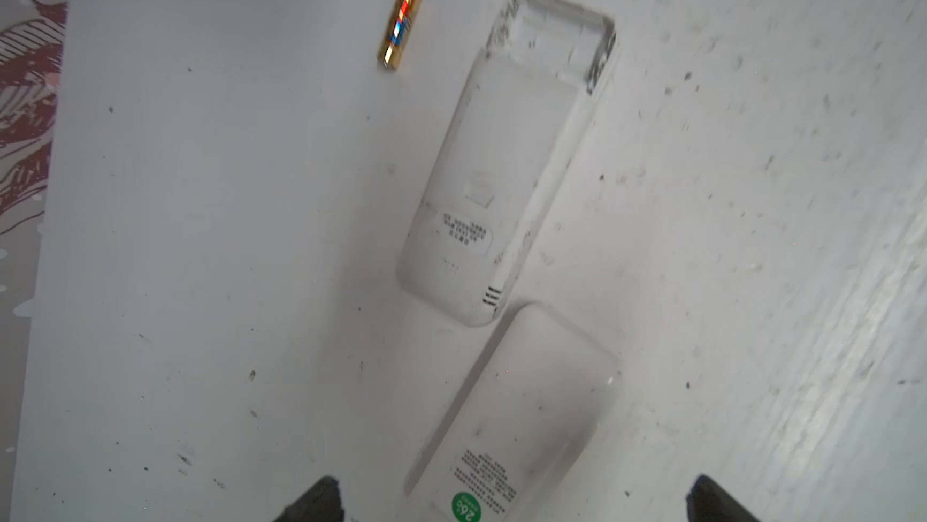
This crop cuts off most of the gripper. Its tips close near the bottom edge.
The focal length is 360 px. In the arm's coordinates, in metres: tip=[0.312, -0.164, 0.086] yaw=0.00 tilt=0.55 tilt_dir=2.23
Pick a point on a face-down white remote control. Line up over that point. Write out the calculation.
Face-down white remote control: pixel (489, 194)
Where the gripper would land: (564, 401)
Error right in the picture: about -0.029 m
Error up in the picture: about 0.085 m
Picture right, in the arm's axes = (cos(yaw), sin(yaw)) = (cos(0.00), sin(0.00)) = (1.000, 0.000)
Picture up, in the arm's axes = (-sin(yaw), cos(yaw)) = (0.000, 1.000)
Move = error right * picture right + error up * picture up = -0.029 * (1.000, 0.000) + 0.085 * (0.000, 1.000) = (-0.029, 0.085) m
Goal = tip + move = (0.312, -0.164) + (-0.029, 0.085) = (0.283, -0.079) m
Length of the move = sqrt((-0.029)^2 + 0.085^2) = 0.090 m
Lined up to begin with (within 0.02 m)? 0.090 >= 0.02, so no
